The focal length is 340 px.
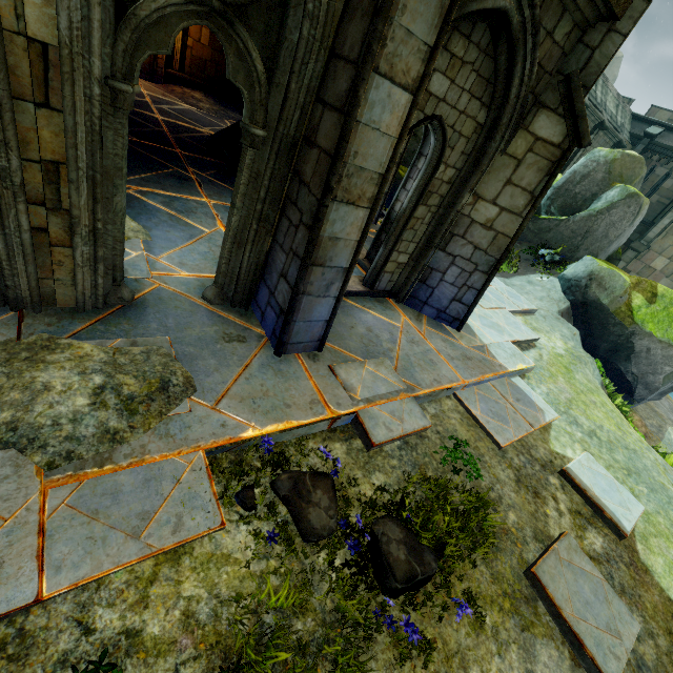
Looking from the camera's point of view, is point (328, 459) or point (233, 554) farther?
point (328, 459)

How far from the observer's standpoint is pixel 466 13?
374 centimetres

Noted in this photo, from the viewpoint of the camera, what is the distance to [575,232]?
1256 cm

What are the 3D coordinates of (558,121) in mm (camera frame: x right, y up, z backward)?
(3214, 3108, -4863)

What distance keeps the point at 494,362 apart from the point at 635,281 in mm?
8800

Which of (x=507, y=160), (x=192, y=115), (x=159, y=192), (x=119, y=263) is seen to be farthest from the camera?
(x=192, y=115)

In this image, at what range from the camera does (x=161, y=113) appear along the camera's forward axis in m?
10.4

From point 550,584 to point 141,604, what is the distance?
12.6 ft

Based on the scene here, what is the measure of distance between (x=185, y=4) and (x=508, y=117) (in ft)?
14.3

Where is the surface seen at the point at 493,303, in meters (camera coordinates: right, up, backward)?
(4.27, 0.90, -9.15)

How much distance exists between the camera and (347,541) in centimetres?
297

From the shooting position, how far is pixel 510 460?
16.0 ft

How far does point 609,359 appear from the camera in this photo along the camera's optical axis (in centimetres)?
1127

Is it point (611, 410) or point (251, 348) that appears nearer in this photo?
point (251, 348)

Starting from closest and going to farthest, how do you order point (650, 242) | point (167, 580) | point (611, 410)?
point (167, 580) → point (611, 410) → point (650, 242)

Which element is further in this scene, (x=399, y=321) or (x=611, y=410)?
(x=611, y=410)

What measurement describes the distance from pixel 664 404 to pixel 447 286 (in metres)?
24.3

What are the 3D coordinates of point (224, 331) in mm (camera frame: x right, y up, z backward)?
(-1411, 60, -4238)

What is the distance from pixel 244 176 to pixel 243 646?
4.03 meters

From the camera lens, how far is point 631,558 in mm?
4395

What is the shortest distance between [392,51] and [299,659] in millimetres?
4596

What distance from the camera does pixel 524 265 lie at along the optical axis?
514 inches

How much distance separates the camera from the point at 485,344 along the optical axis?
22.9 feet
